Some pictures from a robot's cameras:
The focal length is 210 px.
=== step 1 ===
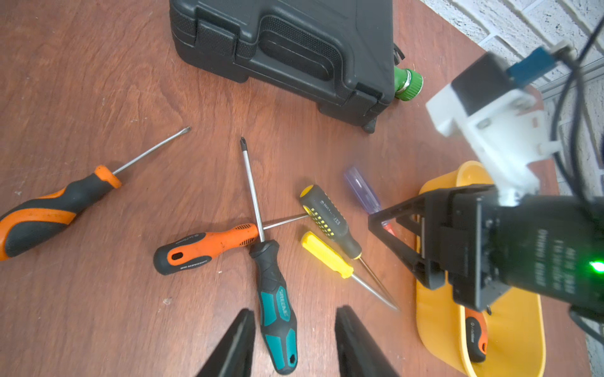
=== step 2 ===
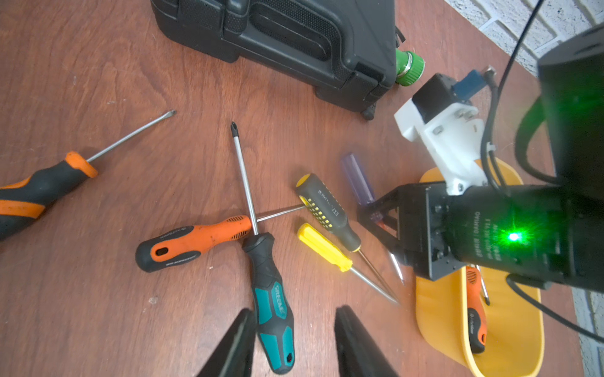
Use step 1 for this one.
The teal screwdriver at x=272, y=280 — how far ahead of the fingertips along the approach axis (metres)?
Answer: 0.075
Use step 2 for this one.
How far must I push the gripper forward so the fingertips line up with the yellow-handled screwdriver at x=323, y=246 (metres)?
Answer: 0.107
